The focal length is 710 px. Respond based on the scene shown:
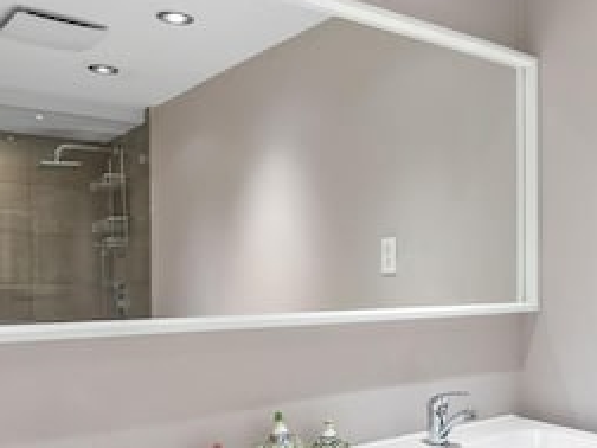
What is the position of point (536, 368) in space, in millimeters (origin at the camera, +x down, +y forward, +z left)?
(401, 1869, -662)

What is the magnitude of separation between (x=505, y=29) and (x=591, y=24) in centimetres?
26

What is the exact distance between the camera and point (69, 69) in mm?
1343

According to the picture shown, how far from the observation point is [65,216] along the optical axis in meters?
1.32

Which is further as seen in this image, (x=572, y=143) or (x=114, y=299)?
(x=572, y=143)

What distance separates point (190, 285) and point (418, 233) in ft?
1.94

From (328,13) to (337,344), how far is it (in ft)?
2.39

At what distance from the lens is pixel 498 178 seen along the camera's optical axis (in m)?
1.87

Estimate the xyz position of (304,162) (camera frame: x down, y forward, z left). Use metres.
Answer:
(-0.13, 1.59, -0.02)

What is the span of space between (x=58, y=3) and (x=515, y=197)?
46.3 inches

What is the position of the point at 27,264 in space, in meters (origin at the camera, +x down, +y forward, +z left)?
(0.07, 1.27, 0.44)

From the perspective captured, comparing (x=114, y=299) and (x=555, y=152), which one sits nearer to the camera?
(x=114, y=299)

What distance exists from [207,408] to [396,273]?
53 centimetres

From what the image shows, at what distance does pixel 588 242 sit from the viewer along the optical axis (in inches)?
68.0

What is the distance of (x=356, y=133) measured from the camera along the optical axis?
1.66 meters

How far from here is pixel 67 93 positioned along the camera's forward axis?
1.34m

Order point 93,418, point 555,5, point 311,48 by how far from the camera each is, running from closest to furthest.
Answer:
point 93,418, point 311,48, point 555,5

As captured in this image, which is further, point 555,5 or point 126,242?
point 555,5

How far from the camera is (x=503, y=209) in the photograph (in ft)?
6.10

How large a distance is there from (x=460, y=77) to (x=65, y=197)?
1010 mm

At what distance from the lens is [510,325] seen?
1903mm

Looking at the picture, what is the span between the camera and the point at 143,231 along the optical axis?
138cm

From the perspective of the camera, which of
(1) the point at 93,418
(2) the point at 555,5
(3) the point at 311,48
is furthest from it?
(2) the point at 555,5
